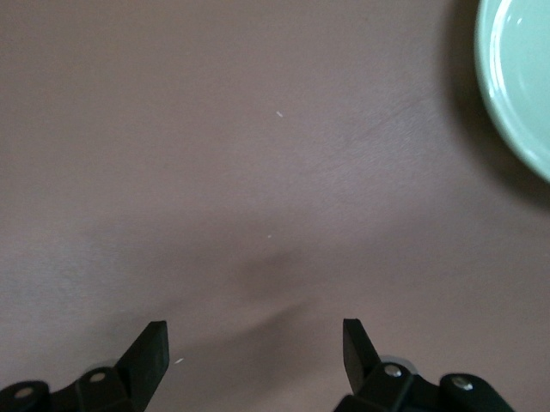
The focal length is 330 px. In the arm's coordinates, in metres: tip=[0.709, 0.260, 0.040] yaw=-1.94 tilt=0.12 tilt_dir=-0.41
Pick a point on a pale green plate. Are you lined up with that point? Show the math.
Pale green plate: at (512, 27)
Where the gripper would land: (258, 304)
Gap right in the picture ~ 0.153 m
Gap up in the picture ~ 0.163 m
Picture right, in the arm's axes = (cos(yaw), sin(yaw)) = (cos(-1.94), sin(-1.94)) = (-0.361, -0.933)
Picture up, in the arm's axes = (-sin(yaw), cos(yaw)) = (0.933, -0.361)
Move = gap right * picture right + gap up * picture up = 0.153 * (-0.361, -0.933) + 0.163 * (0.933, -0.361) = (0.097, -0.202) m
New position = tip + move = (0.709, 0.260) + (0.097, -0.202) = (0.806, 0.058) m
Distance to move = sqrt(0.097**2 + (-0.202)**2) = 0.224 m
Lined up (within 0.02 m)? 0.224 >= 0.02, so no
